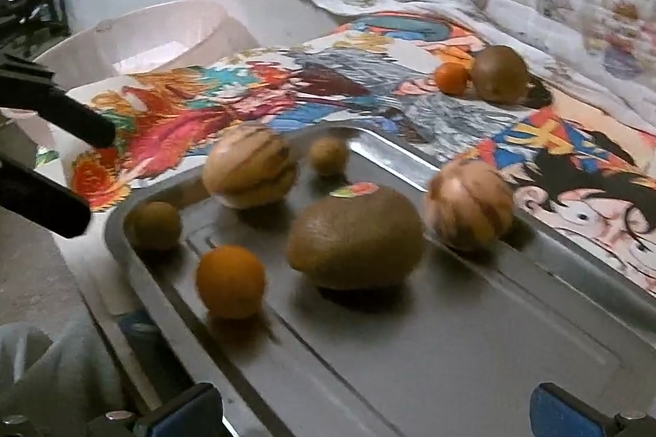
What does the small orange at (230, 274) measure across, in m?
approx. 0.032 meters
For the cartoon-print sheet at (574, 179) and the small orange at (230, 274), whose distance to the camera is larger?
the cartoon-print sheet
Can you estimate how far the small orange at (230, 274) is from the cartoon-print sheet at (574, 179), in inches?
approx. 10.2 inches
